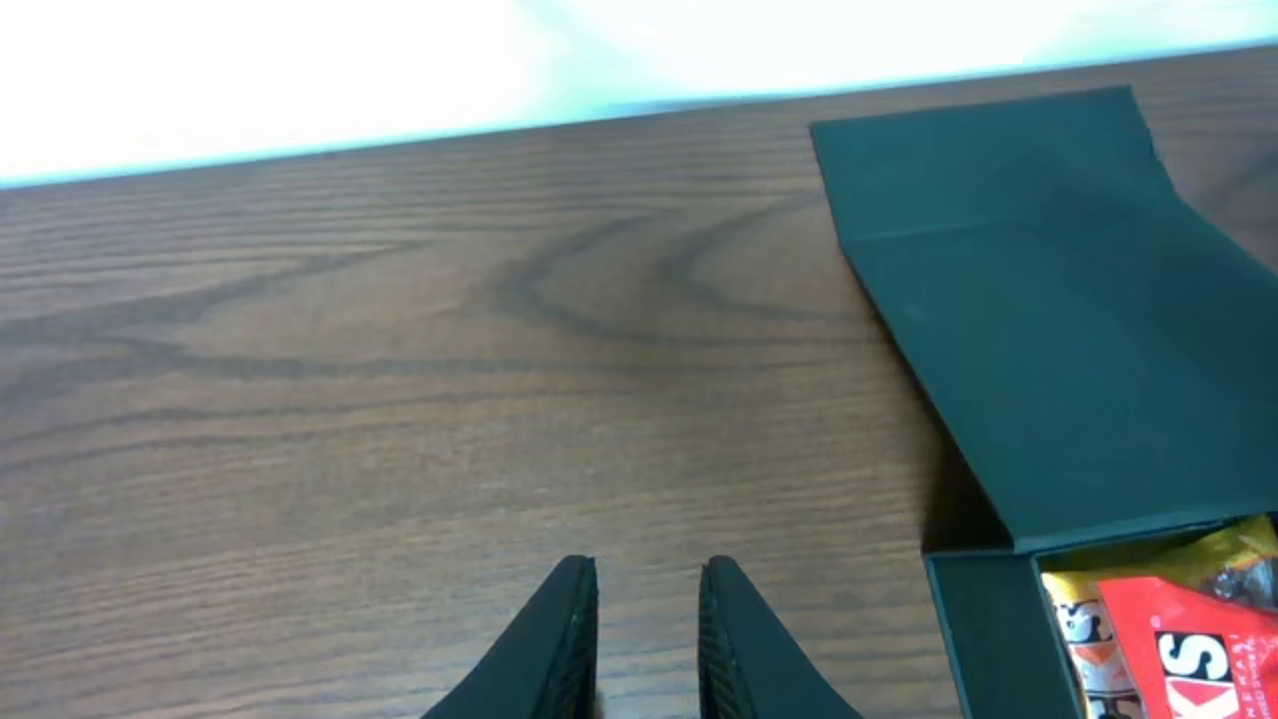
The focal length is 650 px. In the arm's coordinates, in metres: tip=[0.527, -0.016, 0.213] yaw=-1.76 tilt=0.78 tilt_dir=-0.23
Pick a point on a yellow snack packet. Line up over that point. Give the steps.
Yellow snack packet: at (1241, 546)
Where the gripper would land: (623, 581)
Offset right in the image ~ 0.262 m
Offset up in the image ~ 0.016 m
Image right, in the arm's axes = (cos(yaw), sin(yaw)) = (cos(-1.76), sin(-1.76)) = (-0.188, -0.982)
Image up, in the arm's axes = (-sin(yaw), cos(yaw)) = (0.982, -0.188)
Move = offset right * image right + offset up * image up = 0.262 * (-0.188, -0.982) + 0.016 * (0.982, -0.188) = (-0.034, -0.260) m
New position = tip + move = (0.527, -0.016) + (-0.034, -0.260) = (0.493, -0.276) m
Length of the move = sqrt((-0.034)**2 + (-0.260)**2) = 0.262 m
Already lined up (within 0.02 m)? 0.262 >= 0.02, so no
